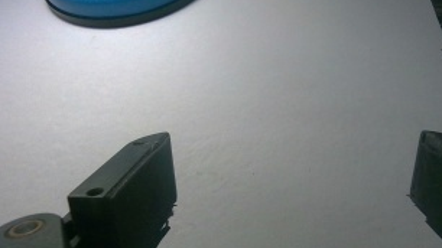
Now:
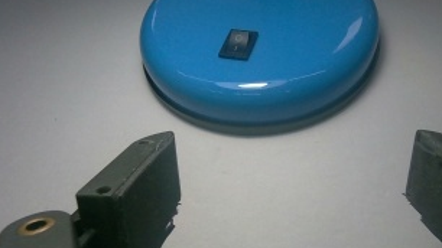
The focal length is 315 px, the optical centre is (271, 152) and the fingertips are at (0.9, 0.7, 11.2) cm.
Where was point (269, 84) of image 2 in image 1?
out of view
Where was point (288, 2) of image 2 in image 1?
out of view
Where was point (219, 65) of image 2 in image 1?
out of view
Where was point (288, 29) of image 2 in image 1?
out of view
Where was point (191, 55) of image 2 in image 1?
out of view
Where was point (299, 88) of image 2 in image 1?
out of view
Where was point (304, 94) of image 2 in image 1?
out of view
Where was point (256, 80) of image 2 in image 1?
out of view
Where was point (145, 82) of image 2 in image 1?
[45, 5]
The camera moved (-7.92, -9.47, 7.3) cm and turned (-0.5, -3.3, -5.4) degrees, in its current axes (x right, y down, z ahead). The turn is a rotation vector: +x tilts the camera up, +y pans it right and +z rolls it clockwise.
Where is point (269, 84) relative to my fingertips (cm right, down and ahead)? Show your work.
Match in image 1: out of view, so can't triangulate
Depth ≈ 15.1 cm
Right of the camera = (x − centre x) × depth ÷ focal length = (269 − 271) × 15.1 ÷ 315 = -0.1 cm
Down from the camera = (y − centre y) × depth ÷ focal length = (84 − 152) × 15.1 ÷ 315 = -3.3 cm
From the fingertips = (right, down, depth) − fingertips = (-0.1, -3.3, 15.1) − (0.9, 0.7, 11.2) = (-1.0, -4.0, 3.9) cm
If I closed now, would that point be between the fingertips? no
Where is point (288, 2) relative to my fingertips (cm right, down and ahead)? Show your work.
Match in image 1: out of view, so can't triangulate
Depth ≈ 17.9 cm
Right of the camera = (x − centre x) × depth ÷ focal length = (288 − 271) × 17.9 ÷ 315 = 1.0 cm
Down from the camera = (y − centre y) × depth ÷ focal length = (2 − 152) × 17.9 ÷ 315 = -8.5 cm
From the fingertips = (right, down, depth) − fingertips = (1.0, -8.5, 17.9) − (0.9, 0.7, 11.2) = (0.1, -9.2, 6.7) cm
If I closed now, would that point be between the fingertips? no
